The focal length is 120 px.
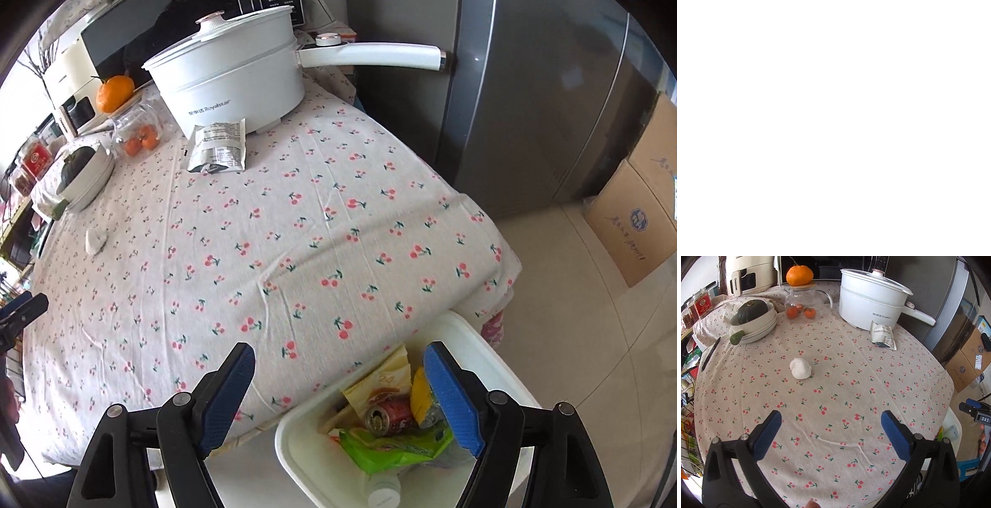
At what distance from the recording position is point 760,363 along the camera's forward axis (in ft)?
0.809

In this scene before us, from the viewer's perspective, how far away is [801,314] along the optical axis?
36.2cm

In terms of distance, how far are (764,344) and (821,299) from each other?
0.225 m

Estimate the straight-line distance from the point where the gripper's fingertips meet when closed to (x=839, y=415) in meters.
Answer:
0.078

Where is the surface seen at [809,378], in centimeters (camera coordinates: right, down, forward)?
(-4.3, 0.2, 23.6)

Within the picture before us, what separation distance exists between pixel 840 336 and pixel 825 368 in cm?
12.7

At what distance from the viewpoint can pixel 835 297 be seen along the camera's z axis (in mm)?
436

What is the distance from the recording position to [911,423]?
19.5cm

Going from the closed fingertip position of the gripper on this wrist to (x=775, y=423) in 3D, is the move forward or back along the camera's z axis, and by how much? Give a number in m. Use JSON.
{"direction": "back", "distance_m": 0.041}

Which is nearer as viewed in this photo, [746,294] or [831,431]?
[831,431]

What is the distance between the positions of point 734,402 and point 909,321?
0.782m

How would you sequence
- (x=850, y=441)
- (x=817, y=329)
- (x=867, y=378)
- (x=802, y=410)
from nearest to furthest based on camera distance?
(x=850, y=441), (x=802, y=410), (x=867, y=378), (x=817, y=329)

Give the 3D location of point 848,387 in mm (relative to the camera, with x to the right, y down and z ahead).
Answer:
(34, 19, 234)

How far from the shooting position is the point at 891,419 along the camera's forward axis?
8.5 centimetres

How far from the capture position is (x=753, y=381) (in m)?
0.219

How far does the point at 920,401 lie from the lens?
223mm

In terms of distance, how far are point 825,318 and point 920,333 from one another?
0.484 meters

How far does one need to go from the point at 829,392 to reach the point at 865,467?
0.154m

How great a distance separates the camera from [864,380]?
0.813 feet

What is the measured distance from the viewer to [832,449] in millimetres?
165

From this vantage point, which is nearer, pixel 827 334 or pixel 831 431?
pixel 831 431

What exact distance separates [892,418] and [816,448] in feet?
0.439

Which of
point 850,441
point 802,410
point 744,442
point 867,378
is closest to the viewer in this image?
point 744,442

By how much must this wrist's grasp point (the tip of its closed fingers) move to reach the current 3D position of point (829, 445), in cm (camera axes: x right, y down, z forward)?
(-0.3, 7.3, 3.9)

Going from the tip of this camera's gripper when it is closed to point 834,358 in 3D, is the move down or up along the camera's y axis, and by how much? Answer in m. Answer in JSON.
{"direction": "up", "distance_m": 0.080}

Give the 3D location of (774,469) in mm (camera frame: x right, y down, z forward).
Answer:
(-89, 144, 131)
